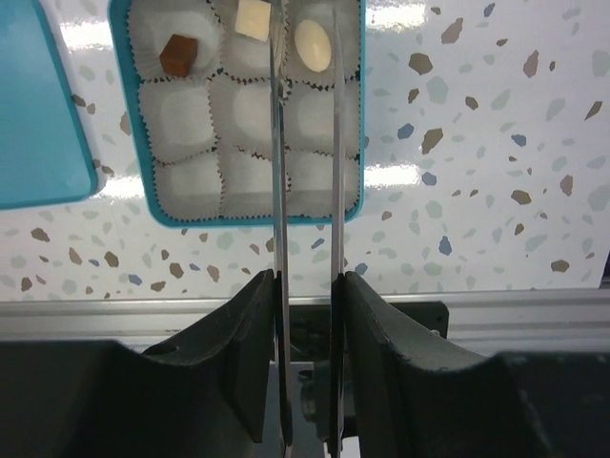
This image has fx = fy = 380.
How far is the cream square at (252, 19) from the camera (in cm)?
30.9
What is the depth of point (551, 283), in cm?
39.5
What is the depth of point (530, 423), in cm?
3.0
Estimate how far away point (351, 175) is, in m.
0.339
